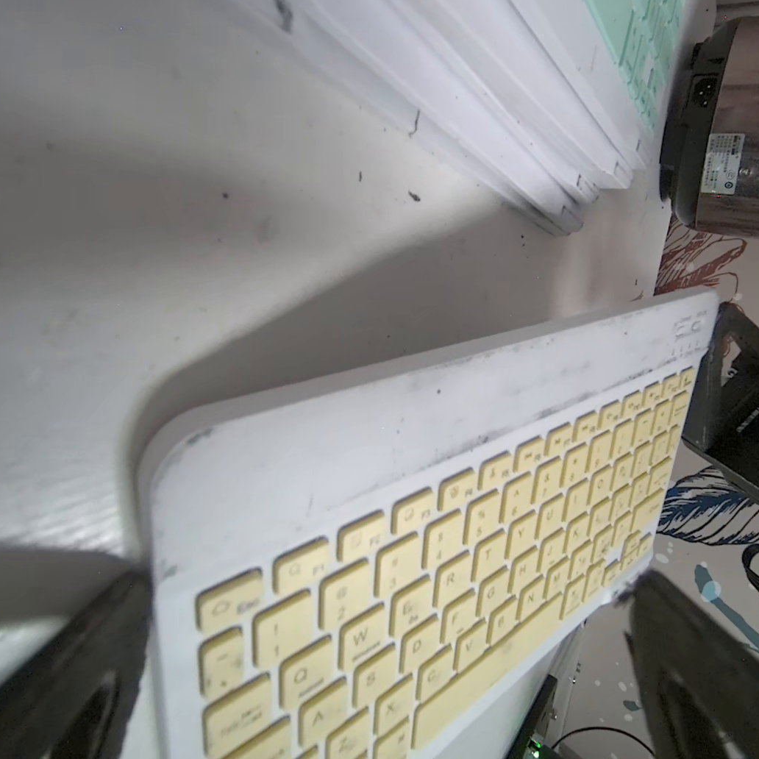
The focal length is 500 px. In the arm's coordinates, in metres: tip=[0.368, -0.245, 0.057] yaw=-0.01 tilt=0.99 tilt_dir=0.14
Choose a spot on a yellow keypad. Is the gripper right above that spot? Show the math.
Yellow keypad: at (359, 636)
Going straight down, the gripper lands at: (299, 540)
Error right in the image ≈ 0.012 m
Error up in the image ≈ -0.036 m
Image right, in the arm's axes = (cos(yaw), sin(yaw)) = (cos(-0.01), sin(-0.01)) = (1.000, -0.010)
Image up, in the arm's axes = (-sin(yaw), cos(yaw)) = (0.010, 1.000)
Move = error right · image right + error up · image up = 0.012 · (1.000, -0.010) + (-0.036) · (0.010, 1.000) = (0.012, -0.036) m
New position = tip + move = (0.368, -0.245) + (0.012, -0.036) = (0.380, -0.281) m
Distance to move = √(0.012² + (-0.036)²) = 0.038 m
Lined up (within 0.02 m)? 0.038 ≥ 0.02, so no
